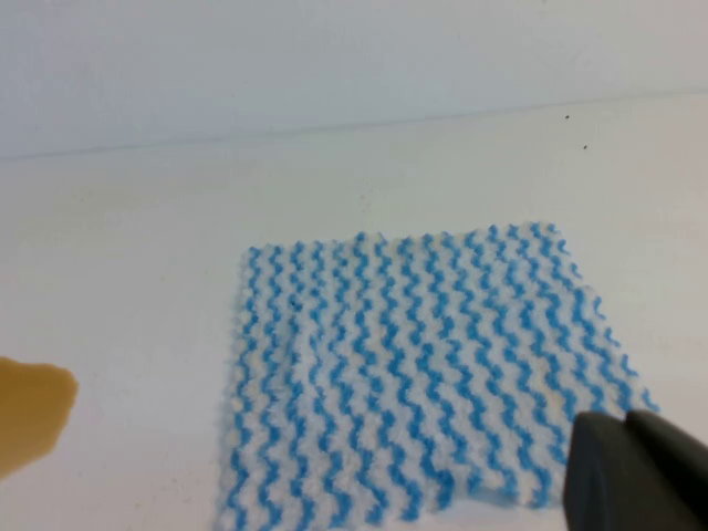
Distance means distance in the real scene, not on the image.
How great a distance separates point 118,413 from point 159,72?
312 mm

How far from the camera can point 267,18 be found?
0.524 metres

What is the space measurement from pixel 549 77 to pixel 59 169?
0.418 metres

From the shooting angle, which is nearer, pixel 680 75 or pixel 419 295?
pixel 419 295

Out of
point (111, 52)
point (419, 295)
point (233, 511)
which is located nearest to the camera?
point (233, 511)

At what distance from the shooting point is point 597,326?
37.4cm

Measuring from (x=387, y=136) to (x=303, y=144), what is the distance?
7.2 centimetres

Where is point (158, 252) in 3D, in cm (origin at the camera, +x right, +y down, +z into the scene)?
(-12.6, -1.4, 45.4)

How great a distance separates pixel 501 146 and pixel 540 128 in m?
0.046

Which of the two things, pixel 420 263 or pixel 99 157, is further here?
pixel 99 157

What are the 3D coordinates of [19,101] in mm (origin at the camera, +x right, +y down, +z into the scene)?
(-267, -141, 553)

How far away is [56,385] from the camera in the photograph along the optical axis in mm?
361

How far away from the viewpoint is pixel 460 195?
492 mm

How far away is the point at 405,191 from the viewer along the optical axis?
502mm

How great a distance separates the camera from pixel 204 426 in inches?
13.14

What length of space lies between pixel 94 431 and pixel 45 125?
1.100 feet

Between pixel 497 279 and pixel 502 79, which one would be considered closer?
pixel 497 279

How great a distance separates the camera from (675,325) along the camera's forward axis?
375mm

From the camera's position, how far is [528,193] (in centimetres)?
49.0

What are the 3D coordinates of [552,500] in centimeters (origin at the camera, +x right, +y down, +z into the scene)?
(9.1, 10.0, 29.5)

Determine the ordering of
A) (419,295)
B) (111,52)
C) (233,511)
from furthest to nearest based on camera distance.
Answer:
1. (111,52)
2. (419,295)
3. (233,511)

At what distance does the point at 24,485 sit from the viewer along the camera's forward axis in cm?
31.3

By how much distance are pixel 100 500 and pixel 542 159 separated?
395 millimetres
